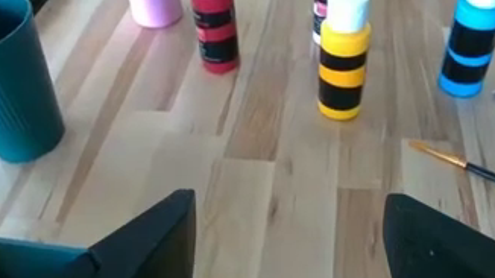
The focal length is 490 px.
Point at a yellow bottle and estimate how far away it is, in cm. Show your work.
Location: (346, 29)
Edge pixels: (321, 50), (367, 53)
Apparent size = √((367 − 321)² + (53 − 50)²) = 46 px
Real size ≈ 3.1 cm
Depth = focal length × real size ÷ apparent size = 490 × 3.1 ÷ 46 = 33.0 cm
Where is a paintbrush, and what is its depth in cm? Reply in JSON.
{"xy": [479, 170], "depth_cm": 32.9}
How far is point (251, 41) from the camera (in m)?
0.46
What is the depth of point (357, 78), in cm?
34.7
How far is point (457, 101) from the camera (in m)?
0.38
